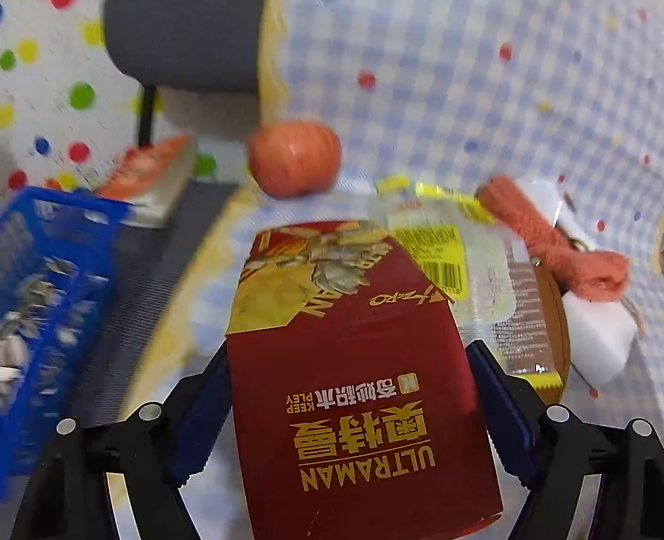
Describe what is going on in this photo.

A black two-fingered gripper is around a dark red package with yellow lettering, which appears upside down. Behind it are a reddish fruit, a clear and yellow packet, and an orange knitted item on a blue and white checked cloth. A blue plastic basket with small items in it is on the left.

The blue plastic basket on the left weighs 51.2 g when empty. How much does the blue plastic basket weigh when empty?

The blue plastic basket weighs 51.2 g when empty.

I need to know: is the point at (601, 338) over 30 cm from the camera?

No

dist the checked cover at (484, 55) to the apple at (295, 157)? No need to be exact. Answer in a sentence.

The estimated distance from the apple at (295, 157) to the checked cover at (484, 55) is 19 cm.

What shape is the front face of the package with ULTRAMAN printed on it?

Its front face is roughly rectangular.

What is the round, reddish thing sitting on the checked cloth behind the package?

It looks like an apple.

